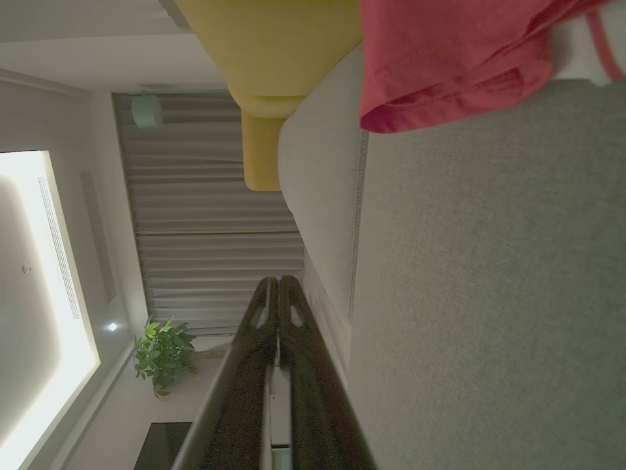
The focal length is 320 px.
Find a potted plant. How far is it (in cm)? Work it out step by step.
Pixel: (163, 348)
Endpoints: (164, 325), (164, 395)
Apparent span = 395 - 325 = 70 px
Real span ≈ 72.9 cm
Distance = focal length × real span / apparent span = 320 × 72.9 / 70 = 333.3 cm
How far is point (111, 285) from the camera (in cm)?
391.3
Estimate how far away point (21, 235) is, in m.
2.653
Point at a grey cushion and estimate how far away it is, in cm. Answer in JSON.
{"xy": [523, 344], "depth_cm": 15.0}
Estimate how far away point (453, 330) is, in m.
0.201
